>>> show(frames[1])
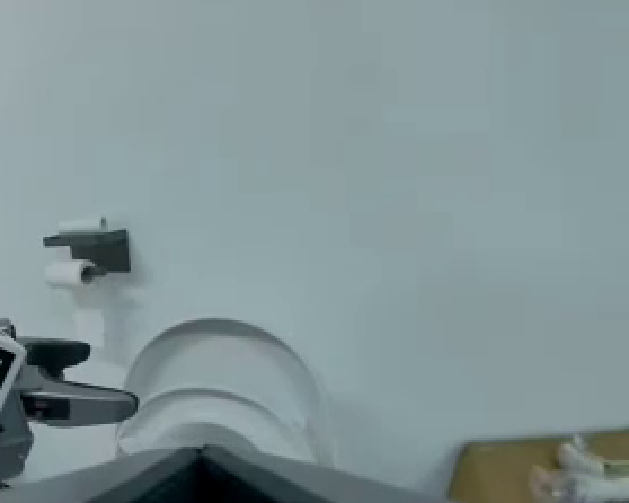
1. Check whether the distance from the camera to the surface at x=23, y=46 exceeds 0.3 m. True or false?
true
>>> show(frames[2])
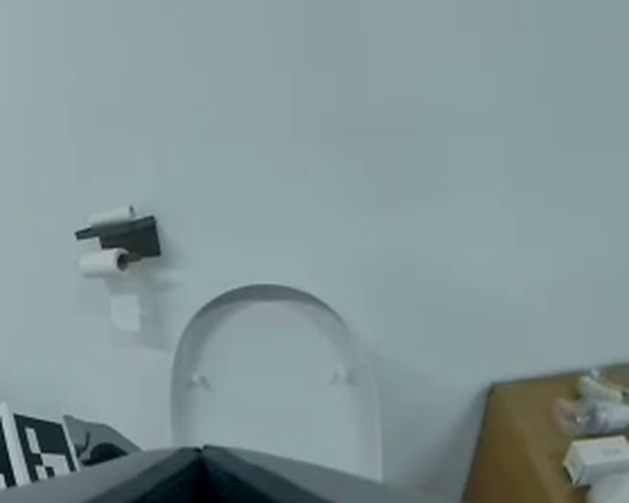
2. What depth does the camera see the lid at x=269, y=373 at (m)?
0.56 m
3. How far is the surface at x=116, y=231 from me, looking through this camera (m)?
0.64 m
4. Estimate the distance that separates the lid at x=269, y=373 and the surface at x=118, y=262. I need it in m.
0.39 m
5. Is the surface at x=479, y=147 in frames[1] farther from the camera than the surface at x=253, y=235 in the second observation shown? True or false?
false
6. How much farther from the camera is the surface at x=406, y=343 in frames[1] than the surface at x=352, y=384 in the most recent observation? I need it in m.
0.09 m
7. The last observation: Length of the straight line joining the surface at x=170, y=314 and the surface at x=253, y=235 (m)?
0.29 m
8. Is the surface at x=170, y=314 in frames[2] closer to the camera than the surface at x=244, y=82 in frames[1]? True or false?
false
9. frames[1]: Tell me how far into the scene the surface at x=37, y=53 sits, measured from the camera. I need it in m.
0.59 m
